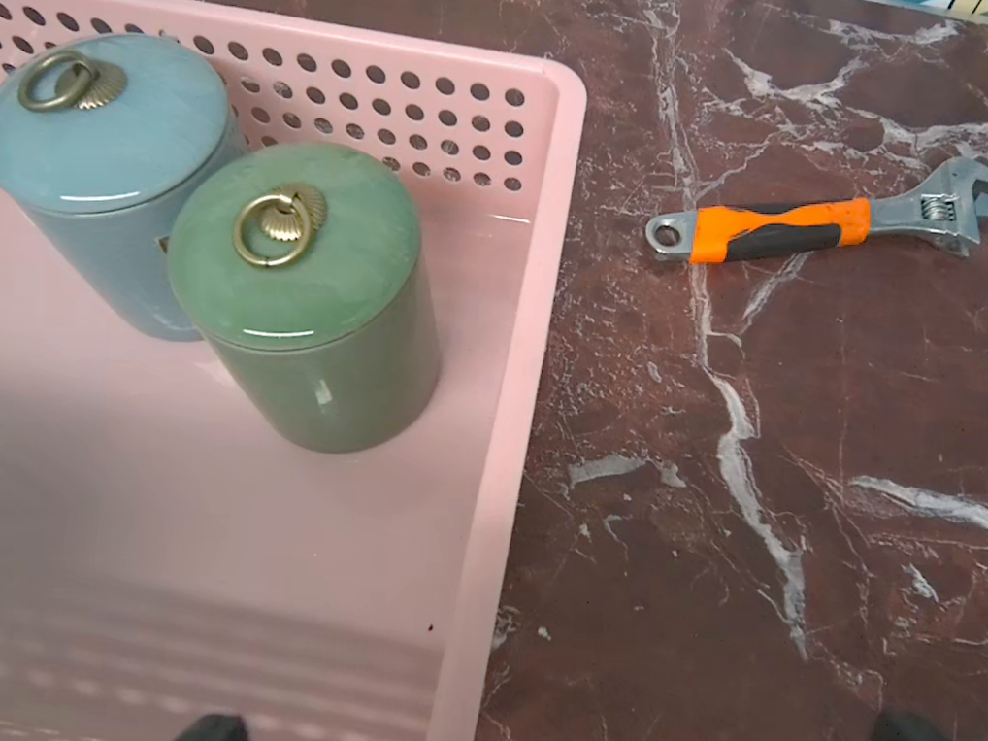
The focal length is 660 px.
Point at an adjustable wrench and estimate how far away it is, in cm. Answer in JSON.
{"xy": [819, 221], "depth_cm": 32.9}
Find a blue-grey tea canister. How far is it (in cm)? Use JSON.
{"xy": [107, 131], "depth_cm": 21.8}
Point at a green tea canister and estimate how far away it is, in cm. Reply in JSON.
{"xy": [298, 252], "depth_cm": 19.8}
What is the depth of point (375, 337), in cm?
21.4
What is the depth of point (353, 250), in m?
0.206
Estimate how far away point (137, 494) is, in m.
0.258
